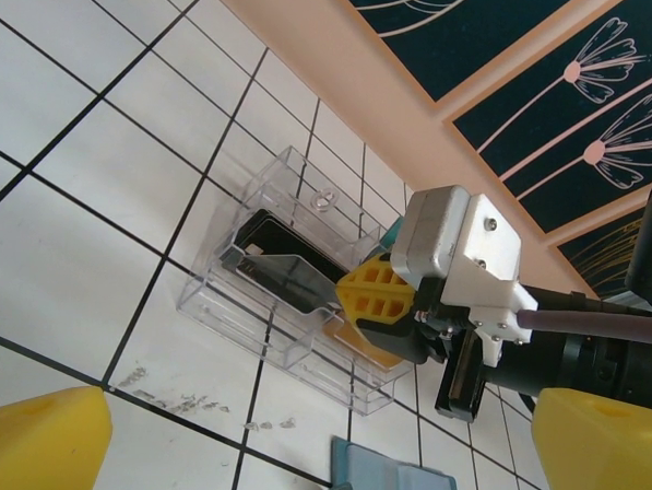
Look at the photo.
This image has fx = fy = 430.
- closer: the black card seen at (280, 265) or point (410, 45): the black card seen at (280, 265)
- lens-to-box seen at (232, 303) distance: 33 cm
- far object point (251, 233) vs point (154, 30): point (154, 30)
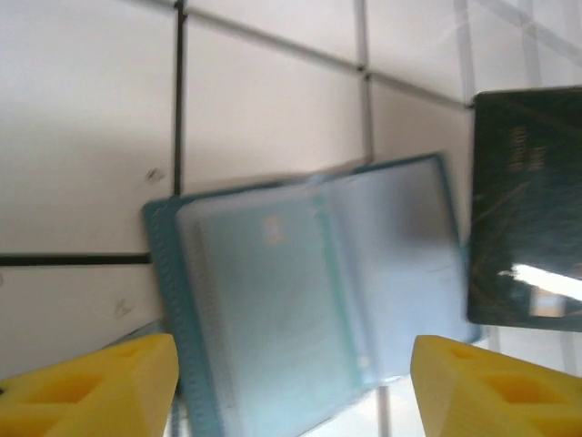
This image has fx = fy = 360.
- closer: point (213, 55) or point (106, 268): point (106, 268)
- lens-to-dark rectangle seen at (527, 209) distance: 13 cm
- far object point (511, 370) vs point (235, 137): point (235, 137)
